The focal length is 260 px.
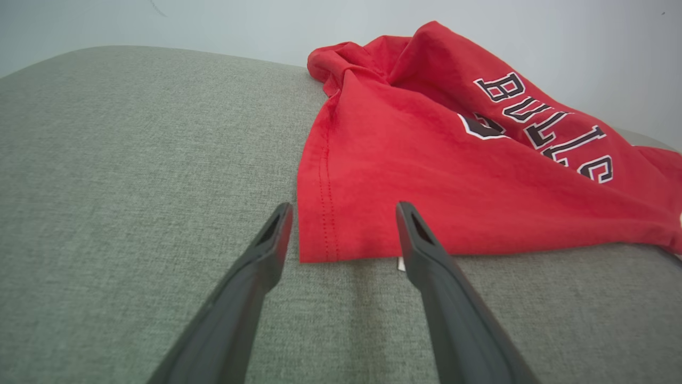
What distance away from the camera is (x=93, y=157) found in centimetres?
14.9

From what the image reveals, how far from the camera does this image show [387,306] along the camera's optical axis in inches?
4.74

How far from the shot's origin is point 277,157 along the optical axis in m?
0.172

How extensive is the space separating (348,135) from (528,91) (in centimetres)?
20.3

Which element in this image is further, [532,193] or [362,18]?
[362,18]

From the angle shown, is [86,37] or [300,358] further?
[86,37]

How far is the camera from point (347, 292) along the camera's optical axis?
12.1 cm

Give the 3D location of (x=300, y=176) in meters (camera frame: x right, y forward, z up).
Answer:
(-0.024, 0.154, 0.016)

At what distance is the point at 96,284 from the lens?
0.105 meters

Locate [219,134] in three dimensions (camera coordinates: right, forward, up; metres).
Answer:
(-0.085, 0.180, 0.049)

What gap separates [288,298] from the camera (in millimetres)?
115

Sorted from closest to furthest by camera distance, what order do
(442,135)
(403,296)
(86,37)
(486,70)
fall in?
(403,296) < (442,135) < (486,70) < (86,37)

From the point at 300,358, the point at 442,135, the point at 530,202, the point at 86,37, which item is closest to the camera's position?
the point at 300,358

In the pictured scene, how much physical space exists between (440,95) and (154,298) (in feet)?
0.879

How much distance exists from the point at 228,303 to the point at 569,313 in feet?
0.552

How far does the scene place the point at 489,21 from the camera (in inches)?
17.80

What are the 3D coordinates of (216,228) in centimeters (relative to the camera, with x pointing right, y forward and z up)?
(-6.4, 13.1, -1.2)

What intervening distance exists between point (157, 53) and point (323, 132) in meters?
0.245

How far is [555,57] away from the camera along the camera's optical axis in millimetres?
495

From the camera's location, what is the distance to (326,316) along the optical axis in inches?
4.47

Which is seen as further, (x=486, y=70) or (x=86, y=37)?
(x=86, y=37)

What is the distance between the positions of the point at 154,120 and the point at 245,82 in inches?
3.88

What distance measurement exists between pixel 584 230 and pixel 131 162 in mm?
287
